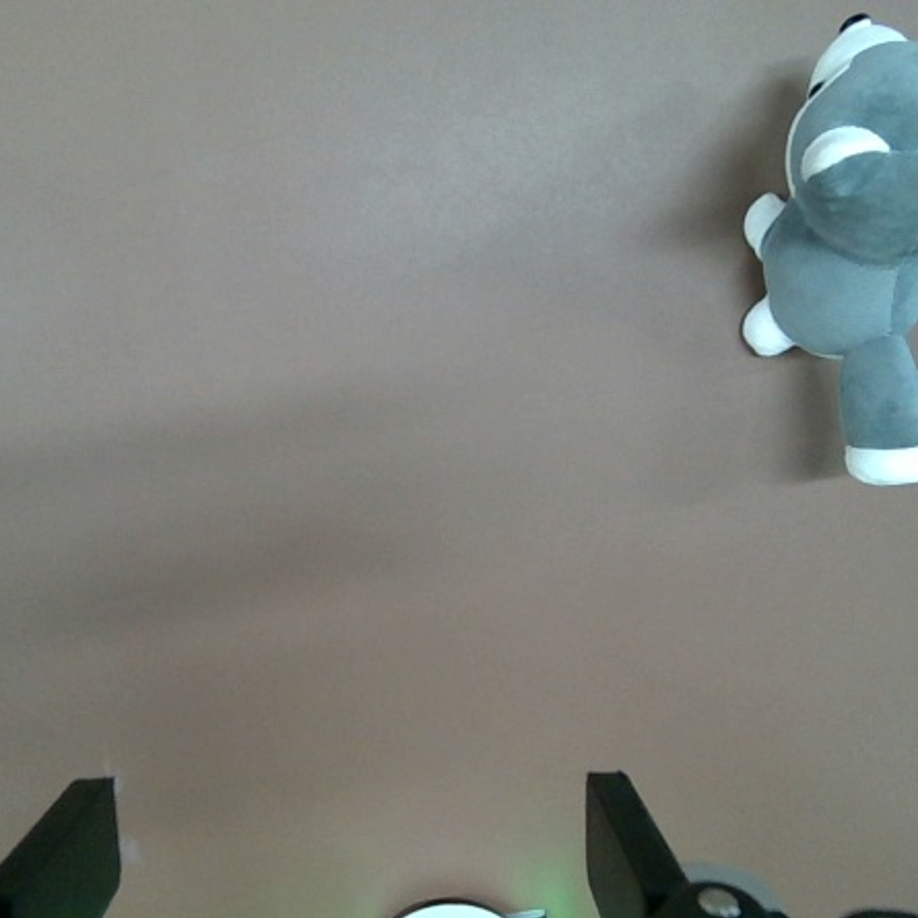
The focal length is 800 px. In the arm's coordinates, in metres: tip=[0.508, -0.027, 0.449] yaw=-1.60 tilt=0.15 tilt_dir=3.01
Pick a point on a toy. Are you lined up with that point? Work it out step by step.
Toy: at (910, 133)
Spot straight below the gripper: (393, 422)
Gap right in the picture: about 0.271 m
Gap up in the picture: about 0.176 m
Picture right, in the arm's axes = (cos(yaw), sin(yaw)) = (cos(-1.60), sin(-1.60)) = (-0.029, -1.000)
Picture up, in the arm's axes = (-sin(yaw), cos(yaw)) = (1.000, -0.029)
Move = gap right * picture right + gap up * picture up = 0.271 * (-0.029, -1.000) + 0.176 * (1.000, -0.029) = (0.168, -0.276) m
New position = tip + move = (0.508, -0.027) + (0.168, -0.276) = (0.676, -0.303) m
Length of the move = sqrt(0.168^2 + (-0.276)^2) = 0.323 m
Lined up (within 0.02 m)? 0.323 >= 0.02, so no
